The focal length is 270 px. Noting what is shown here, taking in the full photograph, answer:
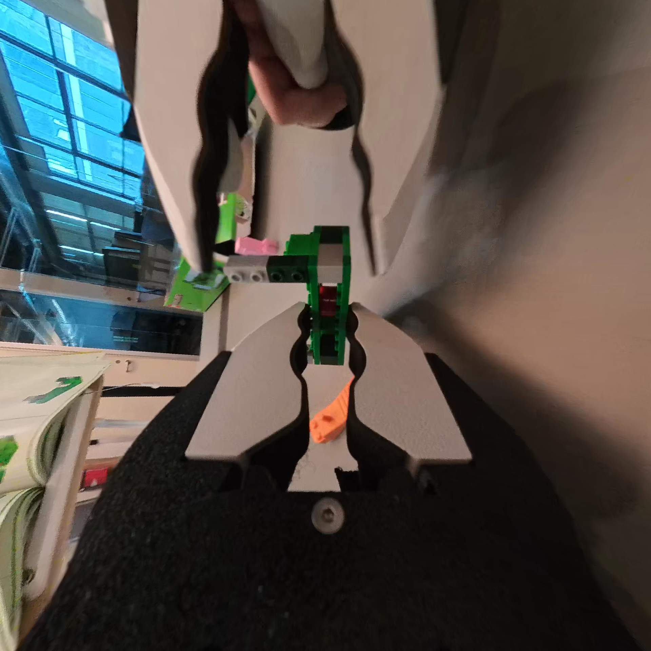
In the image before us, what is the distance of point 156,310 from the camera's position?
139.81 inches

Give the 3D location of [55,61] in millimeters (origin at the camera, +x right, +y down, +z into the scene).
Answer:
(-3293, -3222, 3330)

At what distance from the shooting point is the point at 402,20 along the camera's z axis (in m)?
0.07

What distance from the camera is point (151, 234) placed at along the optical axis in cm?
379.7

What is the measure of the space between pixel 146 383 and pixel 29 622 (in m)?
3.56

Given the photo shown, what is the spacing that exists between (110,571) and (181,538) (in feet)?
0.04

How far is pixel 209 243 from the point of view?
0.330 feet

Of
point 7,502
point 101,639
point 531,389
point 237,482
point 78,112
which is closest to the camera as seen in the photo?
point 101,639

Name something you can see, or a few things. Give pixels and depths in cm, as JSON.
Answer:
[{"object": "green box", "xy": [193, 289], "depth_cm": 46.3}, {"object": "orange brick separator", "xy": [329, 419], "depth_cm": 16.9}, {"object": "light grey brick", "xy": [246, 274], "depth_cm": 10.6}, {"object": "dark green brick", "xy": [287, 274], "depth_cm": 10.6}, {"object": "white table", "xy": [310, 197], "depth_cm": 25.2}, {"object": "green lego assembly", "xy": [331, 268], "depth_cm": 10.2}]

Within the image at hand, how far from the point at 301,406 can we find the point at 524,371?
7.9cm

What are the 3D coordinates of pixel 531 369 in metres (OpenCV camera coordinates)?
(0.071, 0.015, 0.094)

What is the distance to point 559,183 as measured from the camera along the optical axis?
95mm

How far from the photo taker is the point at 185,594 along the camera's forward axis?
0.04 meters

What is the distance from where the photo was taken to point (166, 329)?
3741mm

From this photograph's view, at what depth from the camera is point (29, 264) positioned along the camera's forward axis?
162.70 inches

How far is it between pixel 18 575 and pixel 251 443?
0.36m

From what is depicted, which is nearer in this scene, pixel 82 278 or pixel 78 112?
pixel 78 112

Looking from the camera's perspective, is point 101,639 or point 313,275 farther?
point 313,275
